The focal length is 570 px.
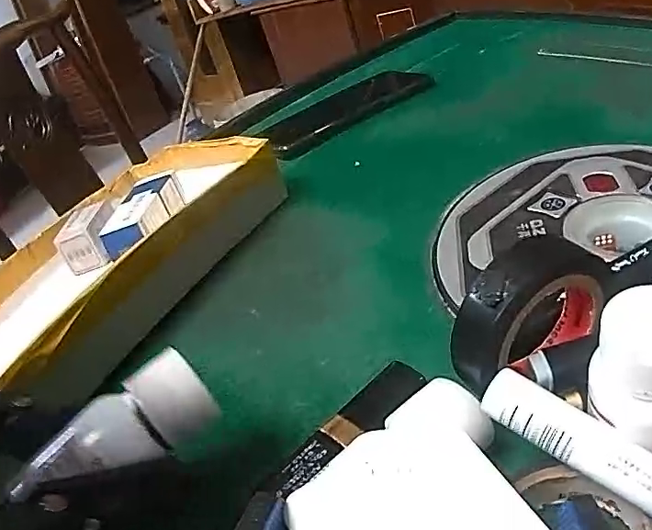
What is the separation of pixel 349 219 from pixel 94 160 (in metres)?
3.892

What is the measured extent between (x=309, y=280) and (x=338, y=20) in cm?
142.4

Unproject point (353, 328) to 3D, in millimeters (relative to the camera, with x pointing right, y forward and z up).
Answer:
(12, 254, -29)

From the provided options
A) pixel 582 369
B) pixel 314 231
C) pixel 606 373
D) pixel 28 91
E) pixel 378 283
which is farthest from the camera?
pixel 28 91

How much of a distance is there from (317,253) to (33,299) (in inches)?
9.64

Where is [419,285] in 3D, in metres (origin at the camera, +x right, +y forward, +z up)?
(0.044, 0.264, -0.009)

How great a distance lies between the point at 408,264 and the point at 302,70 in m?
1.627

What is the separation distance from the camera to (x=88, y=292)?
0.263 m

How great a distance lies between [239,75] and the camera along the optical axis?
2210 millimetres

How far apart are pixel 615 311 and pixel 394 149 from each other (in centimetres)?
28.5

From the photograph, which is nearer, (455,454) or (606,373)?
(455,454)

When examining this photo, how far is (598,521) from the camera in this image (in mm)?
87

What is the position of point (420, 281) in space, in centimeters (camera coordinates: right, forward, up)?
(4.5, 26.6, -0.8)

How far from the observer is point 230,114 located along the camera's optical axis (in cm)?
214.7

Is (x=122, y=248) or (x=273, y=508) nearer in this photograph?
(x=273, y=508)

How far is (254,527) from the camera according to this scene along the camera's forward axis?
100 millimetres

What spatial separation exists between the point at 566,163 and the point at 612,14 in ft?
1.217

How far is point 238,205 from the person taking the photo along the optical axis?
1.130ft

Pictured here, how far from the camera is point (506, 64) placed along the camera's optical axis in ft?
1.620

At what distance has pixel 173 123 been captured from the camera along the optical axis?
3661 millimetres

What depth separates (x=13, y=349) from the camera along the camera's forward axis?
0.353 meters

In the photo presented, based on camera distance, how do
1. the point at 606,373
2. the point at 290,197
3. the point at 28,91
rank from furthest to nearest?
the point at 28,91, the point at 290,197, the point at 606,373

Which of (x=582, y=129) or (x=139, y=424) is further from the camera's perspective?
(x=582, y=129)
